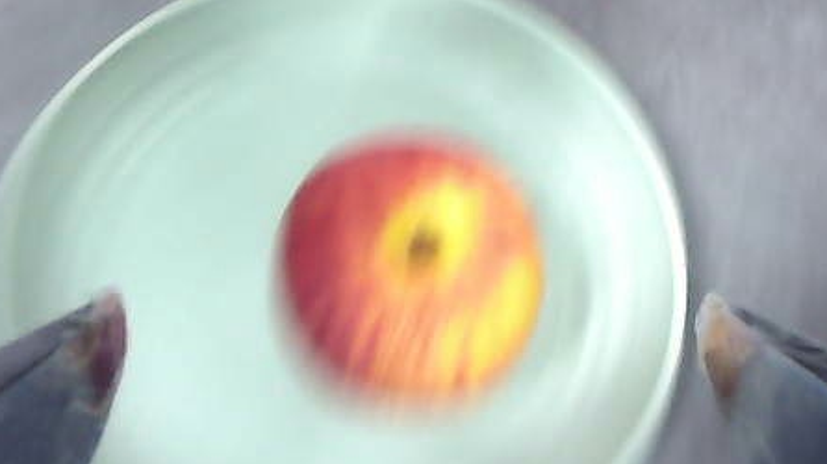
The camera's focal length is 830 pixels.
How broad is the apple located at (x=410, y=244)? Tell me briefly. The physical width of the apple located at (x=410, y=244) comes out to 6.1 cm.
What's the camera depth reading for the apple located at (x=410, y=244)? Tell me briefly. The apple located at (x=410, y=244) has a depth from the camera of 19.4 cm.
